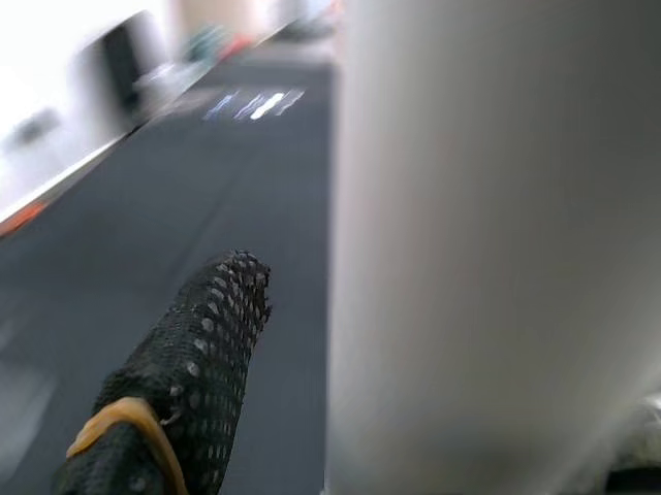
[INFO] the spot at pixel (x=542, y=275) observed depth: 1.5 inches
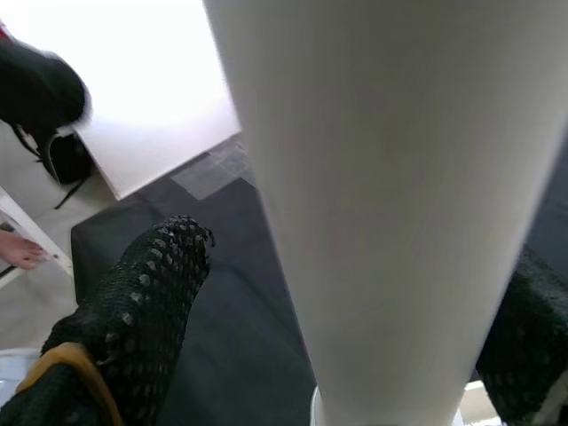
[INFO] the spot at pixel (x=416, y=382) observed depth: 2.6 inches
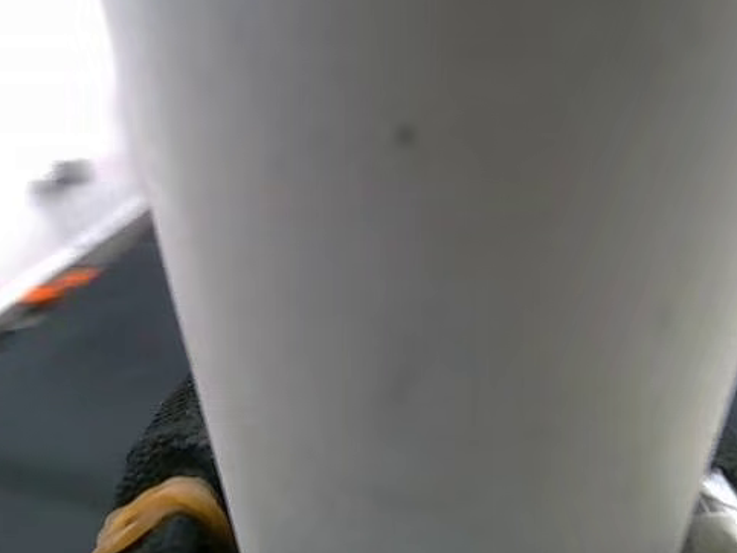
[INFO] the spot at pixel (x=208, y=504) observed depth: 2.5 inches
